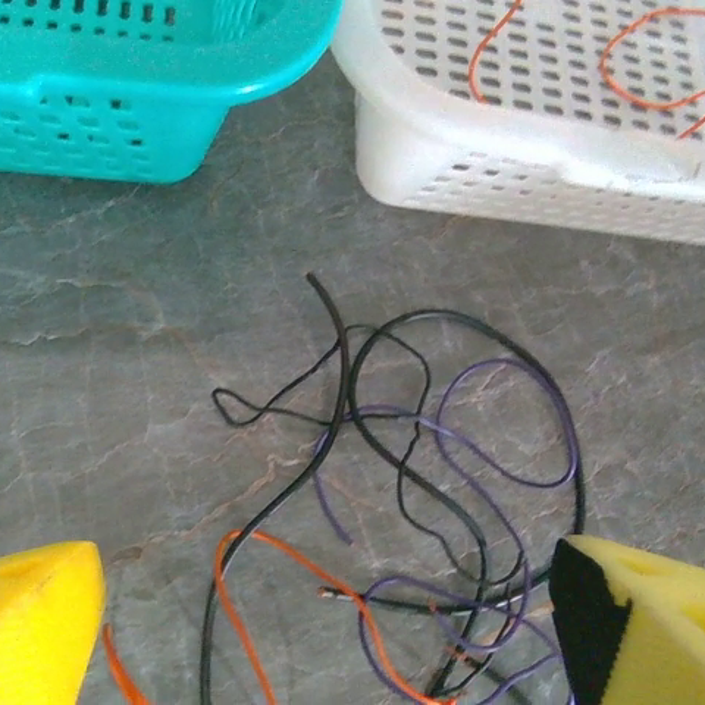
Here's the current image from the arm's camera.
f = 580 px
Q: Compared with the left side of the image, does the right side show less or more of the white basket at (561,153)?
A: More
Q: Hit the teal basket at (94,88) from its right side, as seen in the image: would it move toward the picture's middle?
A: No
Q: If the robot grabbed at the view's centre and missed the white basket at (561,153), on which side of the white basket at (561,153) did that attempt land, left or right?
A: Left
